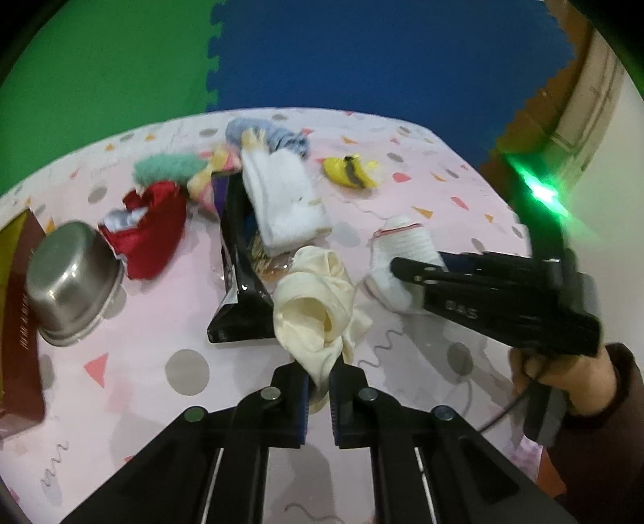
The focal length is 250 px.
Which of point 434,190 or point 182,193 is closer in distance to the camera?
point 182,193

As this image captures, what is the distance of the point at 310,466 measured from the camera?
122mm

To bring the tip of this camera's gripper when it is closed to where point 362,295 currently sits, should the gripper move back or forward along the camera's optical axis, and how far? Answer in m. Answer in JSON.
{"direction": "forward", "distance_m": 0.073}

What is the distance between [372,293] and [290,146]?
0.20 m

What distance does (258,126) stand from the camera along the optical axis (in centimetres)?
26.6

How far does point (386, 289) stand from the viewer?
199 mm

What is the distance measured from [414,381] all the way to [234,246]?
163 millimetres

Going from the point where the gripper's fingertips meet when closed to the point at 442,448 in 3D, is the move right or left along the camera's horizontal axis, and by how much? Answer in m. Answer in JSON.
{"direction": "right", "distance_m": 0.035}

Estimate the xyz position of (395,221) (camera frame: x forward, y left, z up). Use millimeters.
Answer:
(222, -74, 53)

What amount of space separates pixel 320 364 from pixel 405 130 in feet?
1.94

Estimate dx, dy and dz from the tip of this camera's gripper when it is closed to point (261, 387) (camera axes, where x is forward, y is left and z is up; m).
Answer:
(0.015, 0.036, -0.036)

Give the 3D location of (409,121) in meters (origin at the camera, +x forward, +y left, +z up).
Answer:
(0.542, -0.250, 0.426)

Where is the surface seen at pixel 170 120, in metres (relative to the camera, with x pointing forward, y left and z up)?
(0.338, 0.281, 0.300)

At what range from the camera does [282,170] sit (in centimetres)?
18.0

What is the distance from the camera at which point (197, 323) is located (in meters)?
0.16

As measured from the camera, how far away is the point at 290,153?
190mm

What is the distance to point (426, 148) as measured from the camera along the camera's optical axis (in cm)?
46.1

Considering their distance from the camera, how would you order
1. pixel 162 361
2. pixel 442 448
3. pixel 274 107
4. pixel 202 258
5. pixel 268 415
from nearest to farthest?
pixel 442 448, pixel 268 415, pixel 162 361, pixel 202 258, pixel 274 107

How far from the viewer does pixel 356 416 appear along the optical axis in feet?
0.23

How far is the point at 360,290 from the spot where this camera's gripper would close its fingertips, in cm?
8.7

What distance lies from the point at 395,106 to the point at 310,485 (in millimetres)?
710

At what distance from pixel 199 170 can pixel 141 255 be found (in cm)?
9.8

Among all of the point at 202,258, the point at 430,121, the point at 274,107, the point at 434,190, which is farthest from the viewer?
the point at 430,121

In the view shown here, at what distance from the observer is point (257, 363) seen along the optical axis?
0.15 metres

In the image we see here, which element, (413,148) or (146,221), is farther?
(413,148)

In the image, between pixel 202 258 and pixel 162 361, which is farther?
pixel 202 258

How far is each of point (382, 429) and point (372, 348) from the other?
120mm
